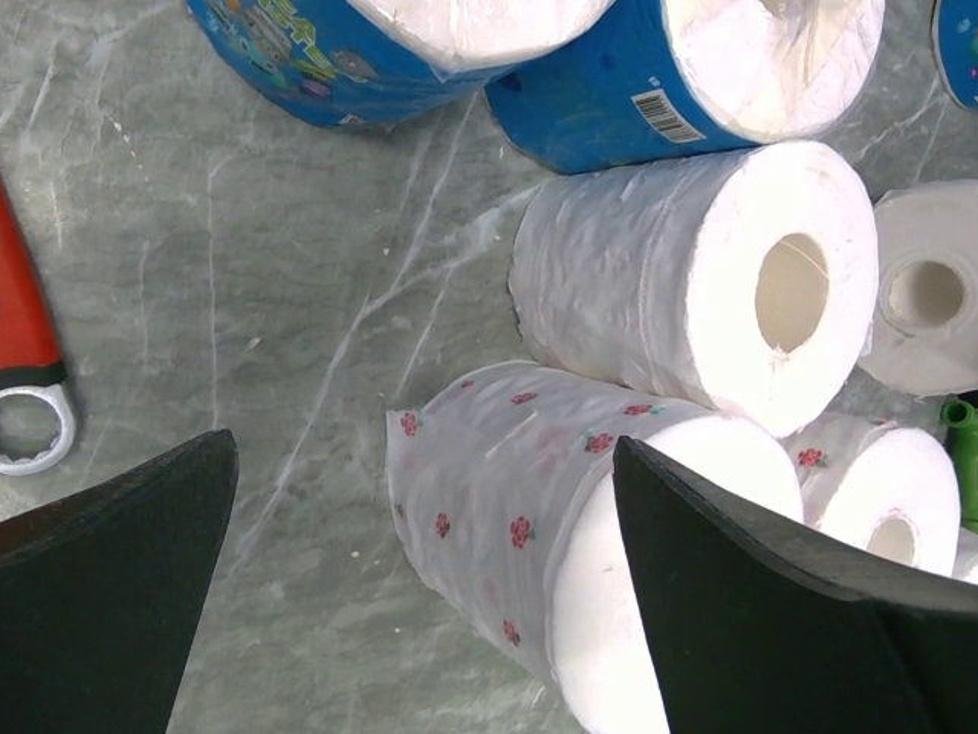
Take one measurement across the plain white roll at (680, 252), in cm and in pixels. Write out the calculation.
Actual span ~ 14.0 cm
Opposite edges: (529, 205), (871, 312)
Span in the image = sqrt((871 - 529)**2 + (312 - 205)**2) = 358 px
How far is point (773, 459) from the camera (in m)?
0.215
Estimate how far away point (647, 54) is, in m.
0.193
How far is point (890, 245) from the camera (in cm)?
35.5
